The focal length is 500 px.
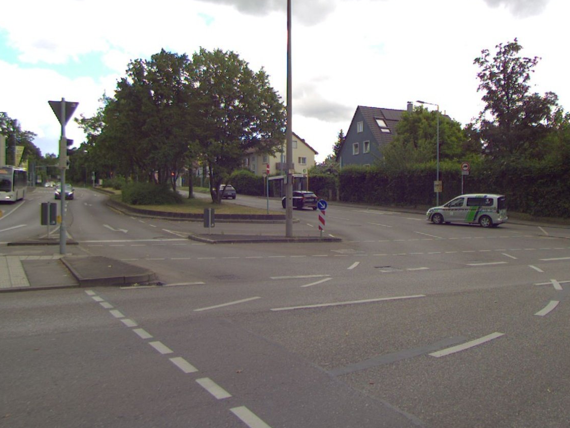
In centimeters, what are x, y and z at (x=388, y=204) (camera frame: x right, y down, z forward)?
(868, -76, 4196)

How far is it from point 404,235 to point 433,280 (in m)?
11.4

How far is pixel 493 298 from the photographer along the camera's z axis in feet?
26.3

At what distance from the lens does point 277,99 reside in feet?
127

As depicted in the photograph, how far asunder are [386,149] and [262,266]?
36221 millimetres

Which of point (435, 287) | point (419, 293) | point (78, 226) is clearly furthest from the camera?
point (78, 226)

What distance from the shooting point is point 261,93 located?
121ft

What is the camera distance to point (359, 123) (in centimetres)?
6023

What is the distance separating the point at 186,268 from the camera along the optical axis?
1117 cm

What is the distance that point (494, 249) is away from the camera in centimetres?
1641

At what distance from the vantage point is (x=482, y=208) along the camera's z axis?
2777 centimetres

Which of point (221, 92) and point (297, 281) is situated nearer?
point (297, 281)

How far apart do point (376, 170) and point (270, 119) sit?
1393 centimetres

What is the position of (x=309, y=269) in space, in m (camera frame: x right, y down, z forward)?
(0.57, 1.22, 11.57)

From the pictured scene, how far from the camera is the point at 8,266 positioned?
10.7 m

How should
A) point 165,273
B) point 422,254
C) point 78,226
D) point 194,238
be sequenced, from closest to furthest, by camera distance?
point 165,273 → point 422,254 → point 194,238 → point 78,226

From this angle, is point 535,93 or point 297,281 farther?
point 535,93

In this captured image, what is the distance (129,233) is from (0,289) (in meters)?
10.9

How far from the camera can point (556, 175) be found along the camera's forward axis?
3182 centimetres

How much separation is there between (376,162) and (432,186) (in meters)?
8.62

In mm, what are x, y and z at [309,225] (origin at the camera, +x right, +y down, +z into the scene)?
(1214, 548, 25215)

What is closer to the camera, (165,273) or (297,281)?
(297,281)

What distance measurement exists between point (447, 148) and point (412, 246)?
35.2 meters
